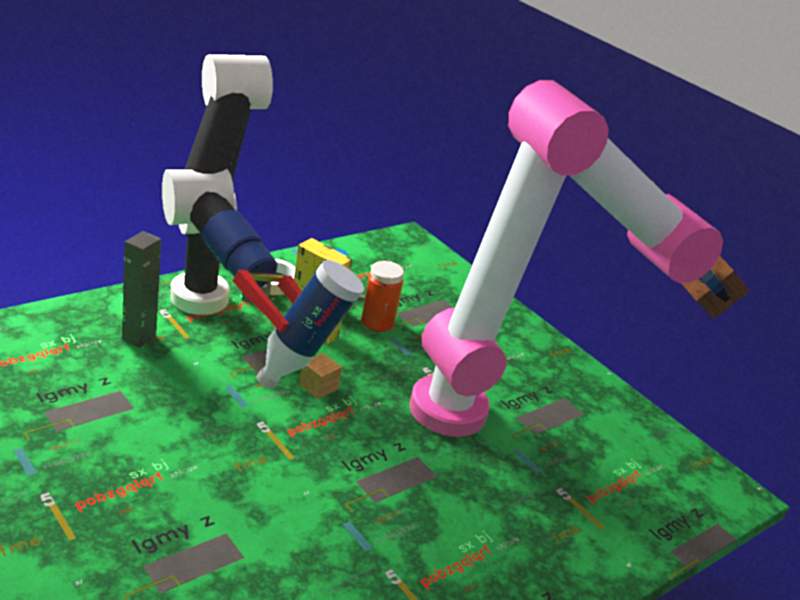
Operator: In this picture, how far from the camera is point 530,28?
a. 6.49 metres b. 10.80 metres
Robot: a
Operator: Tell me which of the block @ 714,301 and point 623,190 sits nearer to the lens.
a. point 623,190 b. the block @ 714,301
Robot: a
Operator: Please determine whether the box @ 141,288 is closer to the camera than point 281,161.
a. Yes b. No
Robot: a
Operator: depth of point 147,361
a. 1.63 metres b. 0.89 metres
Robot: a
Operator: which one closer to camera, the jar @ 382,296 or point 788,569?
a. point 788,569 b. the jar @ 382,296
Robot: b
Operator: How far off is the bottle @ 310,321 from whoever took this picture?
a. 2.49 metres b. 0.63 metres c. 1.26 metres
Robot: c
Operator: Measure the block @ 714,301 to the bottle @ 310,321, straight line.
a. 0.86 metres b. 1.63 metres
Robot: a
